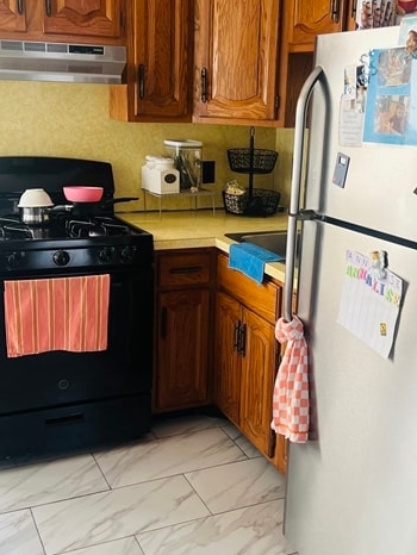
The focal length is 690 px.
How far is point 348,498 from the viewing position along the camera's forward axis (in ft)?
6.34

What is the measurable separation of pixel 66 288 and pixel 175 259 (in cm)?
51

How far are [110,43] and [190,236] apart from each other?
885 mm

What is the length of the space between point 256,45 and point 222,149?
0.73 meters

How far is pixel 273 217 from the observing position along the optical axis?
3452mm

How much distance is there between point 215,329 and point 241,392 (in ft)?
1.09

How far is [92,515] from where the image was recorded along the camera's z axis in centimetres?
254

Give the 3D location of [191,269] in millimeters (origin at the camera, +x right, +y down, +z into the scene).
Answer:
(-75, -34, 3033)

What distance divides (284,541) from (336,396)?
2.48 ft

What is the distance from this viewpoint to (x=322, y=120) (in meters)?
1.91

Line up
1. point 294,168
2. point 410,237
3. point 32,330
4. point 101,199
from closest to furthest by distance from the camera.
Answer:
1. point 410,237
2. point 294,168
3. point 32,330
4. point 101,199

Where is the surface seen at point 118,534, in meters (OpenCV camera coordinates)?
(-0.31, 0.90, 2.43)

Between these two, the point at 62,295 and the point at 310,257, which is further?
the point at 62,295

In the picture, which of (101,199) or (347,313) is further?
(101,199)

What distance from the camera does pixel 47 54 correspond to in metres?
2.84

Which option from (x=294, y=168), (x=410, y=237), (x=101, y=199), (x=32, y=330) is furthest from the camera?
(x=101, y=199)

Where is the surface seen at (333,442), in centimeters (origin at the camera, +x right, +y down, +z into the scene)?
(36, 48, 198)

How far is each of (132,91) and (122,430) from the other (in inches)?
58.2

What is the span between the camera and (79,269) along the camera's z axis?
275cm

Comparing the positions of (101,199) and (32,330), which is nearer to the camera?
(32,330)

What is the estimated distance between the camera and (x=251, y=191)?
3.47m

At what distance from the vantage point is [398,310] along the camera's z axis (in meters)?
1.66

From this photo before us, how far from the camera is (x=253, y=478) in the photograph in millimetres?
2800
